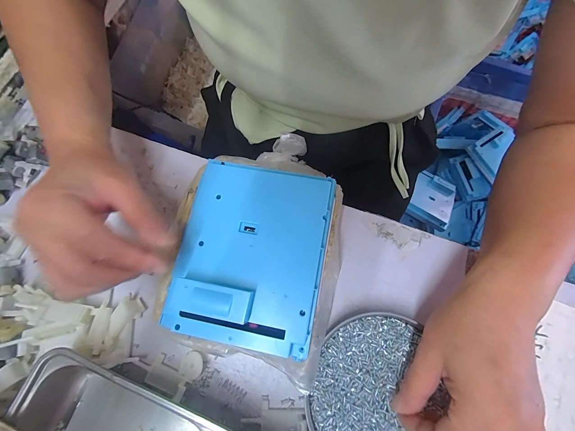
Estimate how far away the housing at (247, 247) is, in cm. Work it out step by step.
Edge pixels: (262, 167), (230, 345)
Real span ≈ 15.4 cm
Span in the image = sqrt((262 - 230)^2 + (345 - 167)^2) = 181 px
Focal length ≈ 260 px
Distance from the camera = focal length * real span / span in the image = 260 * 15.4 / 181 = 22.1 cm
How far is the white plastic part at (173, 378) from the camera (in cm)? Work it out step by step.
Edge pixels: (201, 354), (171, 399)
Real span ≈ 5.1 cm
Span in the image = sqrt((201 - 171)^2 + (399 - 354)^2) = 54 px
Distance from the camera = focal length * real span / span in the image = 260 * 5.1 / 54 = 24.6 cm
